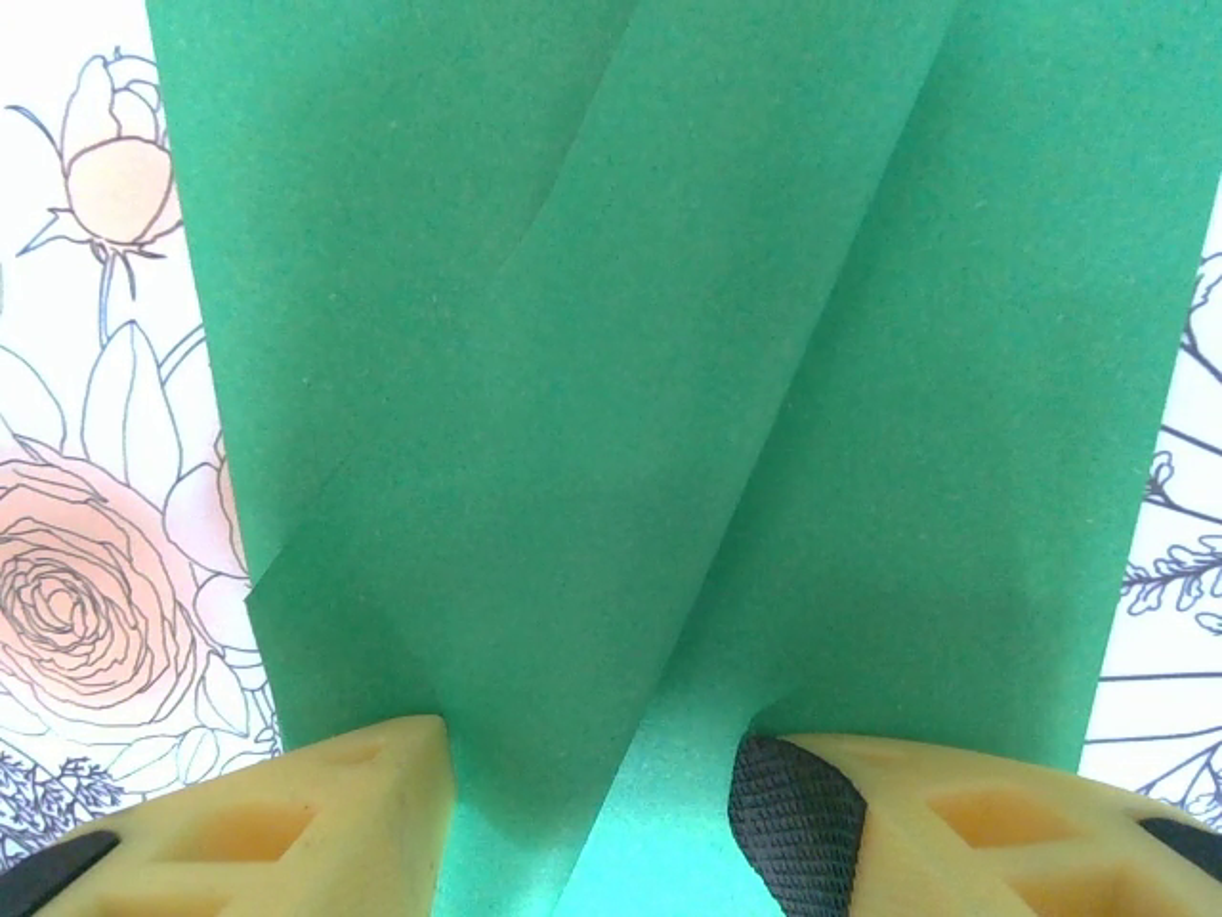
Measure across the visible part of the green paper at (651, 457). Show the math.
Real size ≈ 8.6 cm
Edge pixels: (230, 457), (1146, 457)
Apparent size = 1146 - 230 = 916 px
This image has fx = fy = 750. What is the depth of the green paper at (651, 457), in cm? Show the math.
Depth = focal length * real size / apparent size = 750 * 8.6 / 916 = 7.0 cm
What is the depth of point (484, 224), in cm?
6.6
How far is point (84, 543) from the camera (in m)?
0.08
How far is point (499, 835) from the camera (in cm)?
9.3
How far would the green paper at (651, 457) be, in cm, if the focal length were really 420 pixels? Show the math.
Depth = focal length * real size / apparent size = 420 * 8.6 / 916 = 3.9 cm
